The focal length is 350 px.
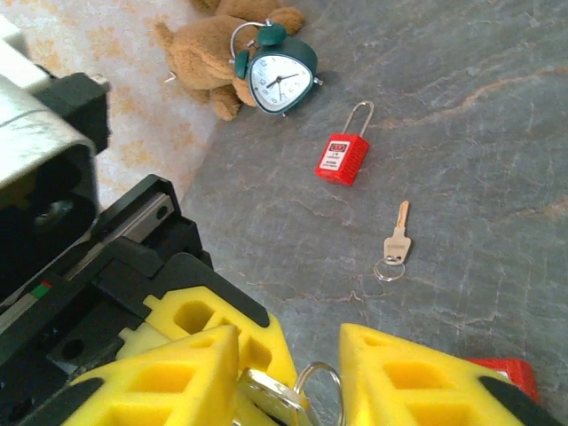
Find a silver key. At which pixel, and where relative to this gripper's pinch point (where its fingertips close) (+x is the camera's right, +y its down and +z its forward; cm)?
[271, 397], offset (-0.5, 1.7, 0.2)

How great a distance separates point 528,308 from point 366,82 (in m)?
0.272

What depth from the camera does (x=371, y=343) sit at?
0.261 feet

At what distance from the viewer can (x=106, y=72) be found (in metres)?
0.583

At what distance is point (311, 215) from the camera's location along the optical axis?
36.0 cm

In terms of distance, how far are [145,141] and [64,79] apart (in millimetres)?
621

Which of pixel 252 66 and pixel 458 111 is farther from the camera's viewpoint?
pixel 252 66

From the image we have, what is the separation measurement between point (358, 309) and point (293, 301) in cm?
7.7

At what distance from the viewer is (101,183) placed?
0.636m

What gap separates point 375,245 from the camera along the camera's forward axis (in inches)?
11.22

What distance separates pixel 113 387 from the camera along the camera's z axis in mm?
61

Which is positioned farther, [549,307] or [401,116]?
[401,116]

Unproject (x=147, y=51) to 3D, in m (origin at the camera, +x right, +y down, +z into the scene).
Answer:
(-0.245, -0.279, 0.604)

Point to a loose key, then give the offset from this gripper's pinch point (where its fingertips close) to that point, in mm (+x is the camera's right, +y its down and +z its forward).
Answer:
[397,241], offset (85, -11, 176)

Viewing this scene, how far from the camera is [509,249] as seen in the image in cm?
21.1

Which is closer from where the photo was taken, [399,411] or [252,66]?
[399,411]

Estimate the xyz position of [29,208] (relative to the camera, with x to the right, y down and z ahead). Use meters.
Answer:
(-0.051, 0.000, 0.068)

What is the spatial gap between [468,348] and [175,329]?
0.600 ft

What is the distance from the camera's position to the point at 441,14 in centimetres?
33.0
